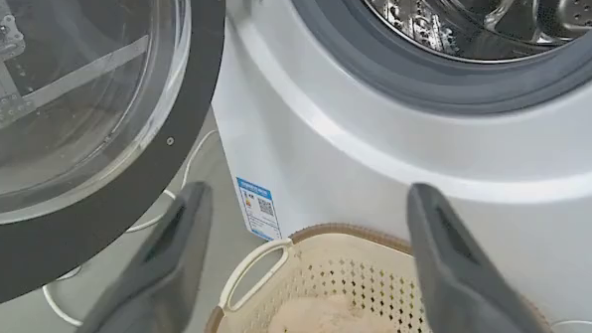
From where the picture was taken, the point at [368, 258] is about 57.3cm away.
From where the picture was taken, the point at [120, 326] is about 7.9cm away.
From where the picture was taken, the point at [50, 301] is about 76.0cm away.
From where the picture was taken, the point at [263, 179] is about 66.8cm away.
From where the picture was taken, the point at [427, 136] is about 46.9cm away.
